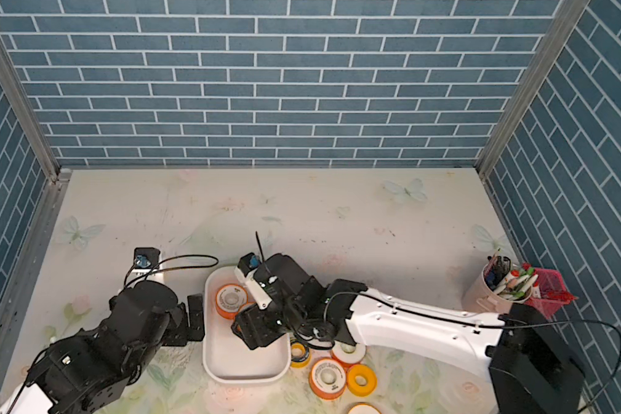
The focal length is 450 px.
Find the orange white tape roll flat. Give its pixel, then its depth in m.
(327, 377), 0.871 m
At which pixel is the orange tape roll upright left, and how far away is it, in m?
(228, 307), 0.941 m
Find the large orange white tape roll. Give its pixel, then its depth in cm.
(346, 353), 88.9 cm
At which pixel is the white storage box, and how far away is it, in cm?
(228, 358), 89.8 cm
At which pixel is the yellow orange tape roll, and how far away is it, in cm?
(362, 381), 87.1 cm
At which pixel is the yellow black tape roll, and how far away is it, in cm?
(300, 354), 90.2 cm
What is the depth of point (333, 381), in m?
0.86
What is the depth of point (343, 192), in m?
1.19
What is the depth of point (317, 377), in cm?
85.5
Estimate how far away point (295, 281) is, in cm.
65.6
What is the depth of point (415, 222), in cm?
113.8
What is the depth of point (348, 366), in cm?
87.4
